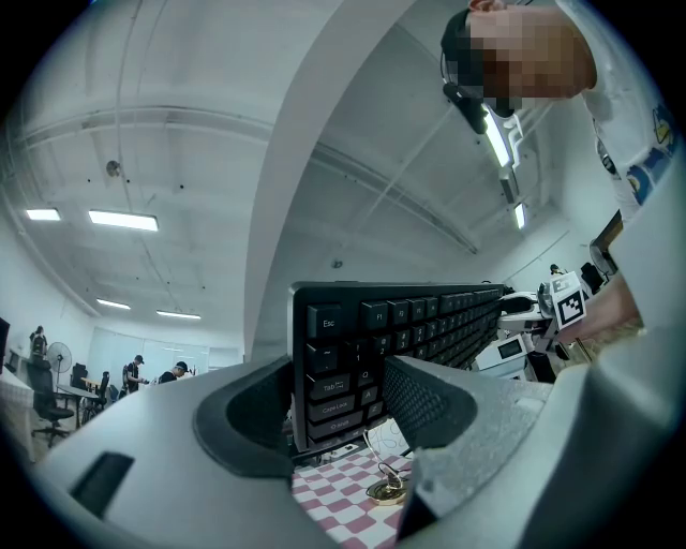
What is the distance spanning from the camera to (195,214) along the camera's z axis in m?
2.063

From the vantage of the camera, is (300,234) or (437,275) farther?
(437,275)

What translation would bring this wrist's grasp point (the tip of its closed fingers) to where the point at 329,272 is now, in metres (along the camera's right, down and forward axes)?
(-0.303, -0.100, 3.766)

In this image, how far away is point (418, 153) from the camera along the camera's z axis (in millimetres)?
1854

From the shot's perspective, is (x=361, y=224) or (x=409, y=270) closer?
(x=361, y=224)

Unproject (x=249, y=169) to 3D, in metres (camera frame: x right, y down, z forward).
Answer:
(-1.274, -1.446, 1.826)

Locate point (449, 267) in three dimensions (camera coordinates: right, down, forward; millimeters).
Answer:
(3784, -257, 5090)

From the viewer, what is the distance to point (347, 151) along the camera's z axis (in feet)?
5.600

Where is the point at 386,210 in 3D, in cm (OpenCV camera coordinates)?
(79.7, -115.0, 273.8)

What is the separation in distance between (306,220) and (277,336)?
5162 mm

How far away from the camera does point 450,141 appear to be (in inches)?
66.54

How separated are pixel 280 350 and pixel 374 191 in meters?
6.646

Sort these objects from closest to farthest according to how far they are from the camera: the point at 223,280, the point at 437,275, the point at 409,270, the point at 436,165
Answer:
the point at 436,165 → the point at 223,280 → the point at 409,270 → the point at 437,275

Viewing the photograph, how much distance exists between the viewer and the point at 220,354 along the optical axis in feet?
13.382

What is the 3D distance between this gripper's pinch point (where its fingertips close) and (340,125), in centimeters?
218.7

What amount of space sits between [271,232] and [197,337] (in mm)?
5273

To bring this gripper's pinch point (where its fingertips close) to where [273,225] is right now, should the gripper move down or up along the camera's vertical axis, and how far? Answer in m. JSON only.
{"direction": "up", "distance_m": 0.390}

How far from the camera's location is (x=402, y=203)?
8.313 ft

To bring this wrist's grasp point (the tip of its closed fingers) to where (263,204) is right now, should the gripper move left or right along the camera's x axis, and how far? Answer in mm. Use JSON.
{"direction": "left", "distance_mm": 474}

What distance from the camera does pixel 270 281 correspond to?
3581mm

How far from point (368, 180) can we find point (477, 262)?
15.733 ft

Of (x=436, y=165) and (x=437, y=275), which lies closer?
(x=436, y=165)

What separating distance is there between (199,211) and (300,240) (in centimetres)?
182.1

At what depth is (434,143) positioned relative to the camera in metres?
1.726

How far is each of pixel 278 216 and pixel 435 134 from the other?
7.798ft

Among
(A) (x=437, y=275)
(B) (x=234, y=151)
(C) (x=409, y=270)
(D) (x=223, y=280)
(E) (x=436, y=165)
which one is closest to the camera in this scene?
(B) (x=234, y=151)

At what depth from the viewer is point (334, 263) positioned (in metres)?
2.725
